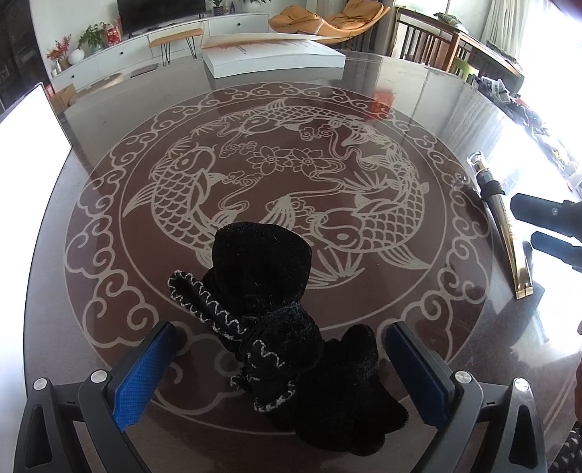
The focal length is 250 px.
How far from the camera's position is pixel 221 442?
81mm

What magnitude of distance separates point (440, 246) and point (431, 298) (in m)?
0.042

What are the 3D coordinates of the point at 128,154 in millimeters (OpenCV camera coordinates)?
(-148, -79, 184)

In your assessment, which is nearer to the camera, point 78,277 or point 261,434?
point 261,434

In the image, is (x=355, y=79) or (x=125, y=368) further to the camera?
(x=355, y=79)

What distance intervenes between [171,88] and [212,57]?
78 mm

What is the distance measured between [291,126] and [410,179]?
0.373ft

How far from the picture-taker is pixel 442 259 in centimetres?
14.3

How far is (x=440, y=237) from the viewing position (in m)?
0.153

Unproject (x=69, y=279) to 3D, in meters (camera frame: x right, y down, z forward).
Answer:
(-0.150, 0.026, 0.115)

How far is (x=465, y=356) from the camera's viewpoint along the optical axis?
10.8 cm

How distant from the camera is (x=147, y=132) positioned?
202 mm

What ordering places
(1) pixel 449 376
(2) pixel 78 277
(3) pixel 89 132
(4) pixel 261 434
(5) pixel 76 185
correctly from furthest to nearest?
(3) pixel 89 132 > (5) pixel 76 185 > (2) pixel 78 277 > (4) pixel 261 434 > (1) pixel 449 376

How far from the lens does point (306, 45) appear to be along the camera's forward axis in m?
0.330

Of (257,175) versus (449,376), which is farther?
(257,175)

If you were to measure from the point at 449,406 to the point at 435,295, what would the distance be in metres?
0.089

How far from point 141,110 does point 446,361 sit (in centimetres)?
37.2

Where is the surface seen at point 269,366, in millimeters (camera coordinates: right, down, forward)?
(-7, 43, 74)

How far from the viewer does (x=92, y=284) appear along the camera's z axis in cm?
11.6

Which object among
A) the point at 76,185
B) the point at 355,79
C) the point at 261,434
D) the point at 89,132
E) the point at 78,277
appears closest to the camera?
the point at 261,434

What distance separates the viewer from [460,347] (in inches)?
4.38

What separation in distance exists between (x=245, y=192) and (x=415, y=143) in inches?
7.02

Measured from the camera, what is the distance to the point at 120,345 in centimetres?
10.0
